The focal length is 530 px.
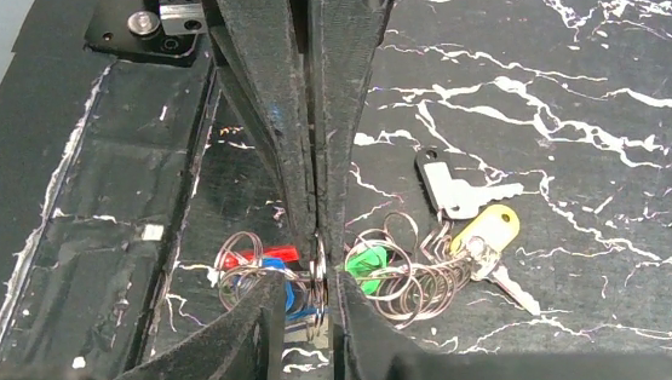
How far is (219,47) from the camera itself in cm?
17.2

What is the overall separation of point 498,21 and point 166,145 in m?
0.244

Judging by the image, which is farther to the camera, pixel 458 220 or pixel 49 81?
pixel 49 81

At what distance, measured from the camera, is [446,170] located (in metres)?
0.313

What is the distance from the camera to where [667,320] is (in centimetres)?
27.9

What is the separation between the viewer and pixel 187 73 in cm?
33.5

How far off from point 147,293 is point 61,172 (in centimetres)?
8.8

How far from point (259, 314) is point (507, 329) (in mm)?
197

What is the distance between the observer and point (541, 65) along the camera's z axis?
14.21 inches

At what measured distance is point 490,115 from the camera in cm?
33.7

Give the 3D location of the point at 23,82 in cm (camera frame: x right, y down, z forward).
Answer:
(-18.9, -6.5, 31.8)

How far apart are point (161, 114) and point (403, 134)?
0.147m

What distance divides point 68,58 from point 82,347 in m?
0.183

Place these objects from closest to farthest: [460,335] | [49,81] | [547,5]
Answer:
[460,335], [49,81], [547,5]

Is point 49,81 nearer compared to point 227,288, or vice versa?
point 227,288

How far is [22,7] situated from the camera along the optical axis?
34.8cm

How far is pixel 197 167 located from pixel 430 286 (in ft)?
0.480

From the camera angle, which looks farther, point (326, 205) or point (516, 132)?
point (516, 132)

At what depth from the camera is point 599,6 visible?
0.394 m

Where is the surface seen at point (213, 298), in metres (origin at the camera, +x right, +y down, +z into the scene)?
(-0.062, 0.055, 0.265)

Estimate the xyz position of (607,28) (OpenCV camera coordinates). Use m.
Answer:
(0.195, -0.116, 0.385)

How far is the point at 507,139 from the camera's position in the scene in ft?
1.078

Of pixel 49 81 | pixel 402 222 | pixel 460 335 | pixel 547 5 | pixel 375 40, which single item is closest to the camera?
pixel 375 40
